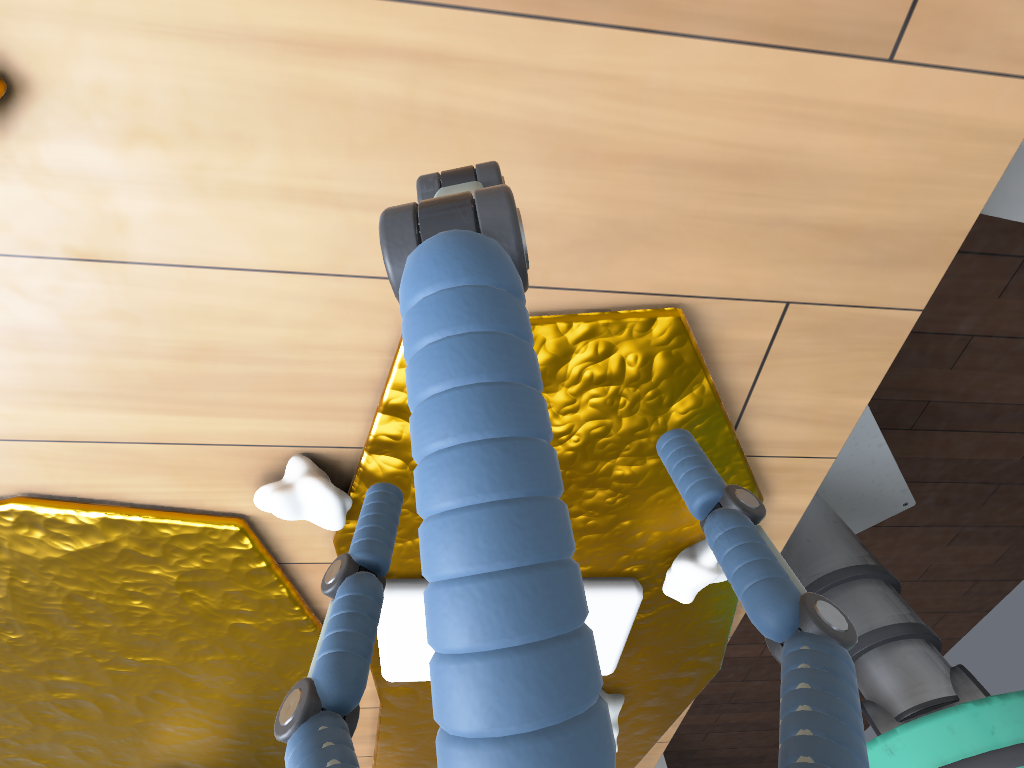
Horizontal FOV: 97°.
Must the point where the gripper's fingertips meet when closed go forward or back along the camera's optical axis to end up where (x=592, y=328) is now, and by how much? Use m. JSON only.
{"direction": "forward", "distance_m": 0.089}

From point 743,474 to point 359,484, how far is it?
0.905 feet

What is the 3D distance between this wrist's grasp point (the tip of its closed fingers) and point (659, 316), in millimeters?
131

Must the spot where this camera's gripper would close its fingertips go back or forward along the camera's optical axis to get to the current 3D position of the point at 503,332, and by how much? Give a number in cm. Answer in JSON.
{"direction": "back", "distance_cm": 12.5}

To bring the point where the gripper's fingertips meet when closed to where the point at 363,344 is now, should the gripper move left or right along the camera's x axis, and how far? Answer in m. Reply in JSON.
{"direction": "left", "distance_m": 0.088}

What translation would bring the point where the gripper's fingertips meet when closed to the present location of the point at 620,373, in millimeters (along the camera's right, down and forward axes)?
(67, -12, 106)

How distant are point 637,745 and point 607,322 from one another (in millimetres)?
583

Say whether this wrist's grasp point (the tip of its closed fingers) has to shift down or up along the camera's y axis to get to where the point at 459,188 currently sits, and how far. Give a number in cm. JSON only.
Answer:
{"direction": "up", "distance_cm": 4.2}

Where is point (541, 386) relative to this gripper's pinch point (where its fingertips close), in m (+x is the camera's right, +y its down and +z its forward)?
(0.003, -0.005, -0.123)

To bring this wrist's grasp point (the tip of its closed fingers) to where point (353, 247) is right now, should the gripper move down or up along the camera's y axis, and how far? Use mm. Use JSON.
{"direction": "up", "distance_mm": 78}

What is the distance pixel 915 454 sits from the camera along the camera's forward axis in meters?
1.37

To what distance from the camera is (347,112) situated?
21.0cm

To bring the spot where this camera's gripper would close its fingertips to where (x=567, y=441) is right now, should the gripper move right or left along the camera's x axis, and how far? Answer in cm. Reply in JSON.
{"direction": "right", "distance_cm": 3.7}

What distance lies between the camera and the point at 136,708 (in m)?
0.44

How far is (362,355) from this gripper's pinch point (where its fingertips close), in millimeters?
135

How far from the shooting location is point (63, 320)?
0.25 metres

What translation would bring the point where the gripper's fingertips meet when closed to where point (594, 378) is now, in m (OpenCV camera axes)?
(0.051, -0.009, 0.107)

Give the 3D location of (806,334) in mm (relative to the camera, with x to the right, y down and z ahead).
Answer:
(186, -31, 289)

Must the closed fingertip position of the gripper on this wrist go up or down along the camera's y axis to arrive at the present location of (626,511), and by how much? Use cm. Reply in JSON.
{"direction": "down", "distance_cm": 9.1}

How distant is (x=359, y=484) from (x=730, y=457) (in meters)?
0.26
